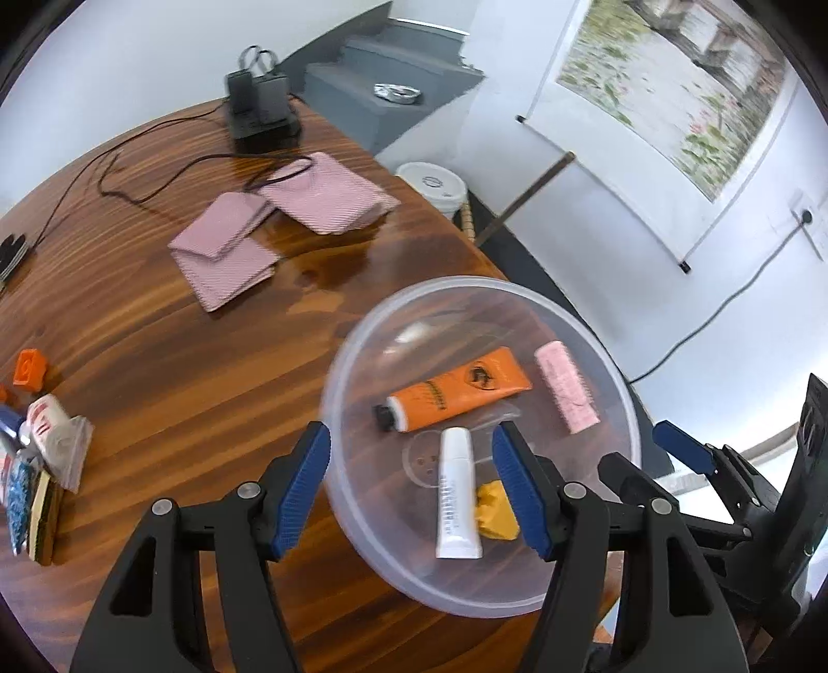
<question>If this photo were flipped horizontally, which side would the pink roller at x=564, y=388 be on, left or right?</question>
<answer>left</answer>
<question>If you stood in front of the camera facing into its lens, which hand would be on the side of the pink roller at x=564, y=388: right or left?</question>
<answer>left</answer>
<question>Would the pink roller at x=564, y=388 have a smaller row number than the white tube at x=456, y=492 in an image array where row 0 is the top?</question>
<answer>yes</answer>
<question>Turn the image a quarter turn counterclockwise. Which of the orange tube at x=456, y=390 or the white tube at x=456, y=492 would then be further left?</question>
<answer>the orange tube</answer>
